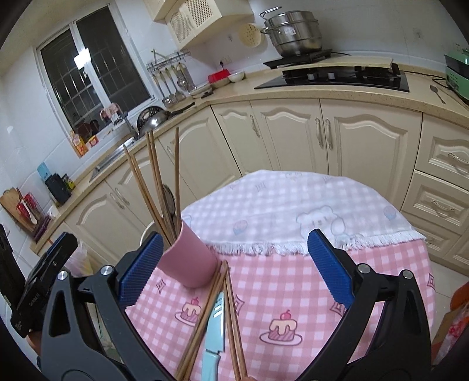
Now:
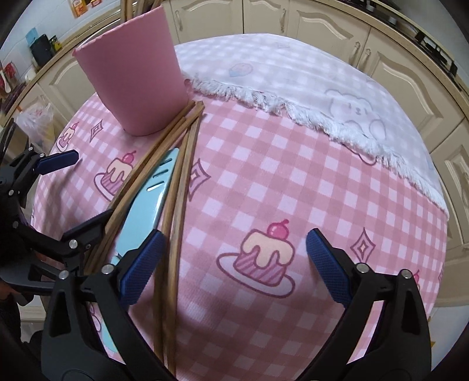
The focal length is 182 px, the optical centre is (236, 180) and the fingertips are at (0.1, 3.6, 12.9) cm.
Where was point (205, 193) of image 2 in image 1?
[245, 310]
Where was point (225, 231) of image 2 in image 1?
[259, 324]
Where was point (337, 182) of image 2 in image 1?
[312, 280]
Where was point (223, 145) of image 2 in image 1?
[246, 284]
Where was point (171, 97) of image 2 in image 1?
[208, 263]
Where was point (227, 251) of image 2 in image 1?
[263, 332]
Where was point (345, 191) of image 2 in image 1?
[319, 282]
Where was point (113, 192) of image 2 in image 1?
[192, 321]
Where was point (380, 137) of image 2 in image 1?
[340, 231]
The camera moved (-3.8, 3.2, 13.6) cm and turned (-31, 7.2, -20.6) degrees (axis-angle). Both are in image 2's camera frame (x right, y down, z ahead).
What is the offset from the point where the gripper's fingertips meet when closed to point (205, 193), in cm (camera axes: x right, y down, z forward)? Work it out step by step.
Match in image 1: (245, 310)
Lens distortion: too large to triangulate
Estimated depth: about 13.3 cm
Right of the camera = (x - centre x) * depth / focal length = (205 - 236) * 13.3 / 182 = -2.3 cm
Down from the camera = (y - centre y) * depth / focal length = (193 - 180) * 13.3 / 182 = 1.0 cm
From the fingertips = (right, down, depth) - fingertips = (-2.3, 1.0, 13.3) - (0.1, 3.6, 12.9) = (-2.4, -2.6, 0.4) cm
Would closing now pinch that exact spot? no
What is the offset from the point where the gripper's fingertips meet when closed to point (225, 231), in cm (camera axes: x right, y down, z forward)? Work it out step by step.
Match in image 1: (259, 324)
Lens distortion: too large to triangulate
Estimated depth: about 12.1 cm
Right of the camera = (x - centre x) * depth / focal length = (225 - 236) * 12.1 / 182 = -0.7 cm
Down from the camera = (y - centre y) * depth / focal length = (231 - 180) * 12.1 / 182 = 3.4 cm
From the fingertips = (right, down, depth) - fingertips = (-0.7, 3.4, 12.1) - (0.1, 3.6, 12.9) = (-0.8, -0.2, -0.8) cm
Would closing now pinch that exact spot? yes
